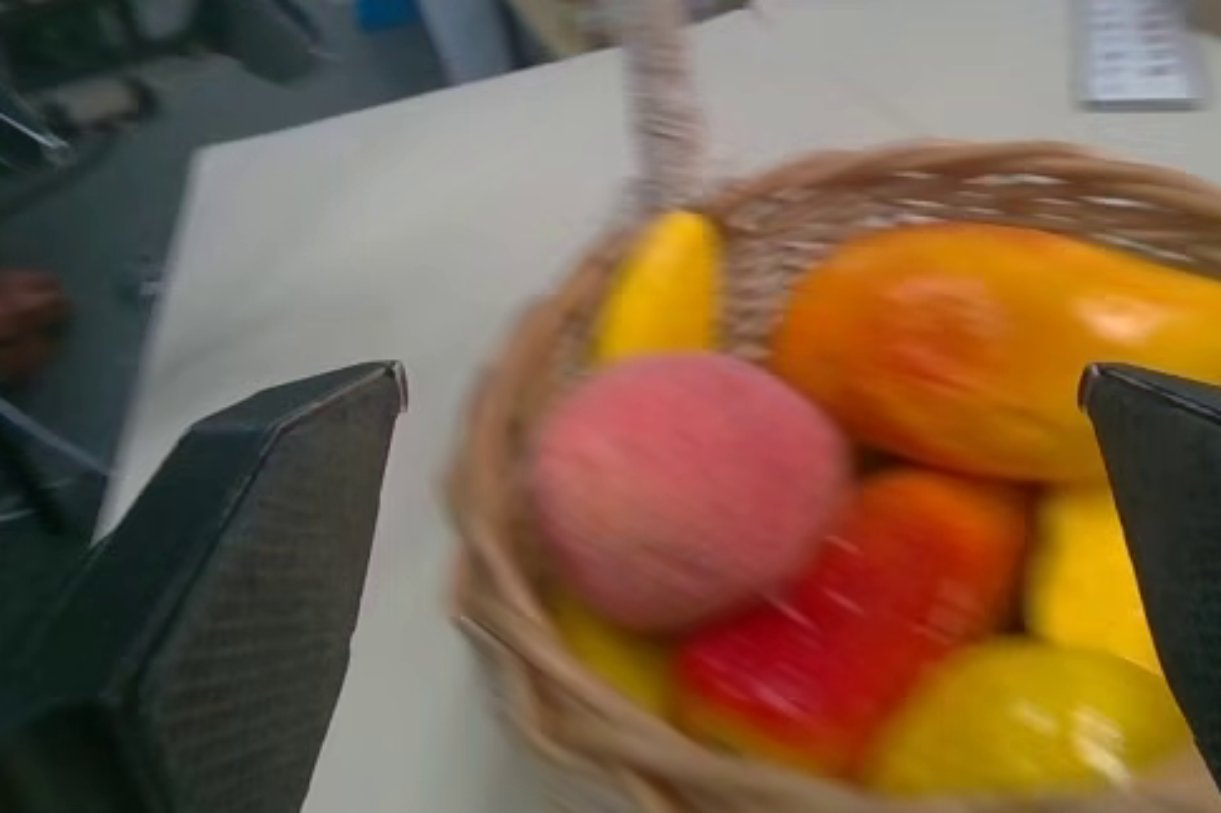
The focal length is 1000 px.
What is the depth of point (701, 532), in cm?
19.1
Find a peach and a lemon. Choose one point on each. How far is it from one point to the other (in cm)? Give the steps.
Peach: pixel (688, 484), depth ≈ 19.2 cm
Lemon: pixel (1018, 713), depth ≈ 17.1 cm
Offset across the image ≈ 6.7 cm
Depth offset = 19.2 − 17.1 = 2.1 cm
Straight-line distance = √(offset across the image² + depth offset²) = √(6.7² + 2.1²) = 7.0 cm
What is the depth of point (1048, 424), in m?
0.22
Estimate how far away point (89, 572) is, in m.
0.06
